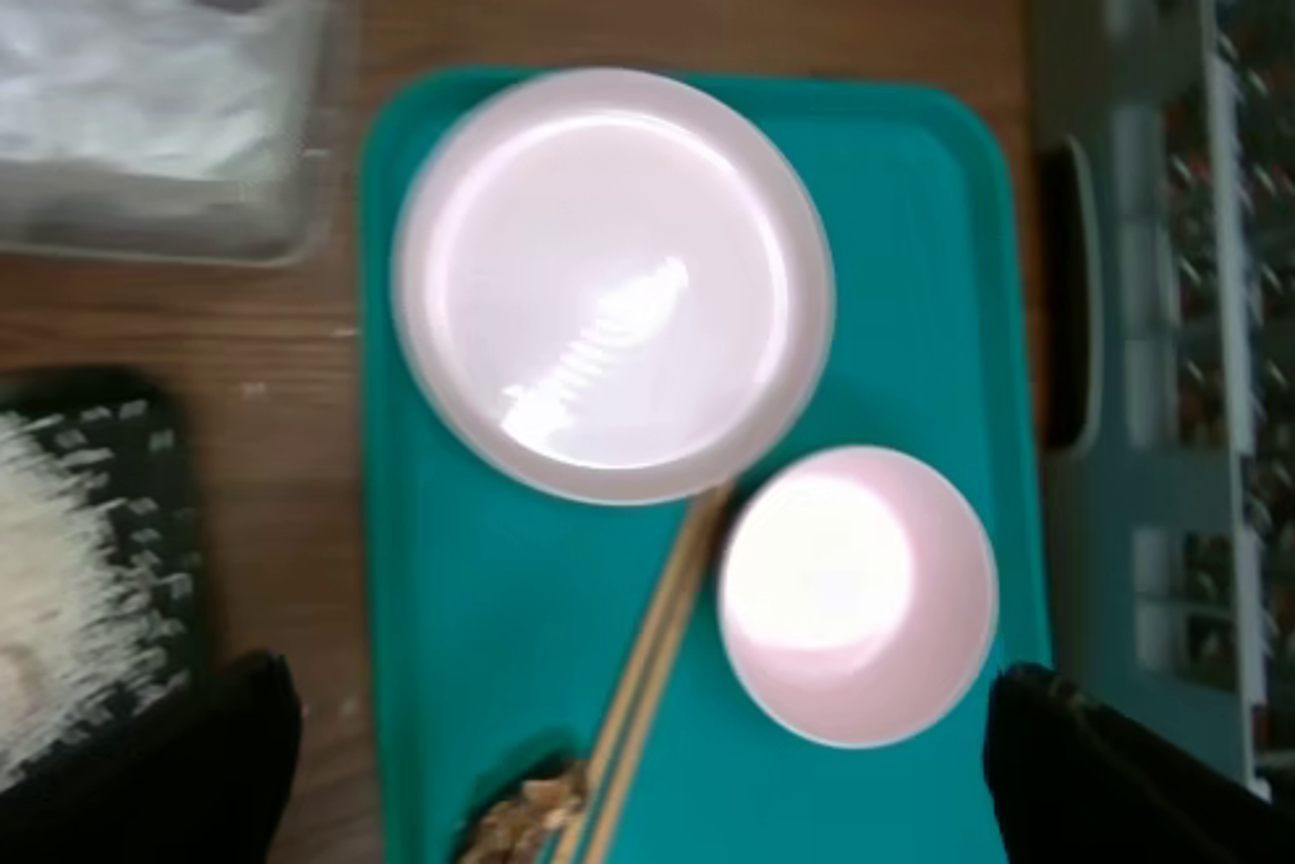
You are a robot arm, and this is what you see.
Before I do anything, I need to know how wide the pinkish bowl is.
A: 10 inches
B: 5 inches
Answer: B
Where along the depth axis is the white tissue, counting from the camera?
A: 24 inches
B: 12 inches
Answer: B
